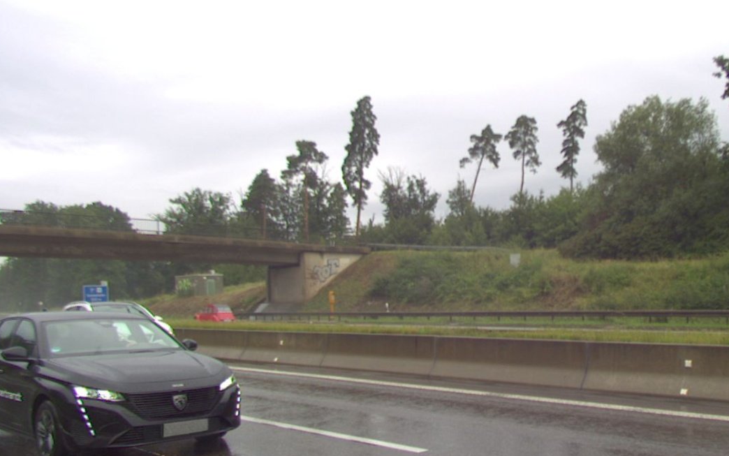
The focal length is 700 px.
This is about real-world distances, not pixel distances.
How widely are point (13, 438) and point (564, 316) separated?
32.1m

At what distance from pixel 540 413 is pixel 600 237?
42.0 m

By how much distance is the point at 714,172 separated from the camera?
1923 inches

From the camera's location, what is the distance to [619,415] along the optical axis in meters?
10.2

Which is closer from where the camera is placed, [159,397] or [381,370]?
[159,397]

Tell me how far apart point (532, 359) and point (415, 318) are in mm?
34350

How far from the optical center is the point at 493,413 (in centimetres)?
1214

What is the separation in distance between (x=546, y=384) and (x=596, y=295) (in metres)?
31.6

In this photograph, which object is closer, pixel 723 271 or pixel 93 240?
pixel 723 271

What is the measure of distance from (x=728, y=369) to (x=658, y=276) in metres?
31.5

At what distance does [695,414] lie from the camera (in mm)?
9128

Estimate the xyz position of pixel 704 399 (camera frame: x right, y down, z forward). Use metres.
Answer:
(4.80, 2.33, 9.10)

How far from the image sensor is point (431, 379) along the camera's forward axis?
1326 cm

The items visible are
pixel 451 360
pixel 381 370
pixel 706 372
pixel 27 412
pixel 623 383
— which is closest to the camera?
pixel 27 412

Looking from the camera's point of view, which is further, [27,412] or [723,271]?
[723,271]

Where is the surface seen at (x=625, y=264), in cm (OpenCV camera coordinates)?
(1684, 221, 4312)

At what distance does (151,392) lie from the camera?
7.40 meters

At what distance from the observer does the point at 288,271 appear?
2496 inches

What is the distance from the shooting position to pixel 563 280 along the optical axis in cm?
4465

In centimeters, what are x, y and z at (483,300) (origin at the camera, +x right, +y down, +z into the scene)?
(815, 477, 4670)

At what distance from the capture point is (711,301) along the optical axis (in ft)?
110

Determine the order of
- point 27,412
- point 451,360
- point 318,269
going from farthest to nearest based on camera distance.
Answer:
point 318,269, point 451,360, point 27,412

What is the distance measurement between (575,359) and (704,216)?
41093mm
